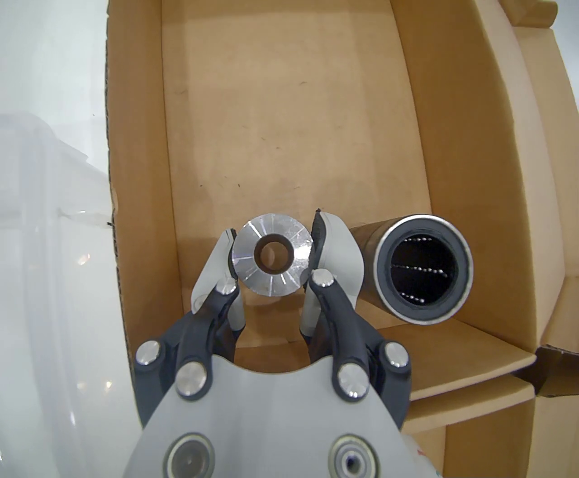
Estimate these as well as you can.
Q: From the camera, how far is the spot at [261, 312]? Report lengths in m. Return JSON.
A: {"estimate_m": 0.162}
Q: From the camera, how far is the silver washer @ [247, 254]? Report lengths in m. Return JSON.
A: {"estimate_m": 0.107}
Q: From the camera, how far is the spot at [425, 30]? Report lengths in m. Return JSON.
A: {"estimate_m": 0.150}
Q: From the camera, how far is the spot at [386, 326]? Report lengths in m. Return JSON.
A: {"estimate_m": 0.167}
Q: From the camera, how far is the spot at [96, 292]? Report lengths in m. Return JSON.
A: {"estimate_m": 0.158}
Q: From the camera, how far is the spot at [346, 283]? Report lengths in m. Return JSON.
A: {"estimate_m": 0.096}
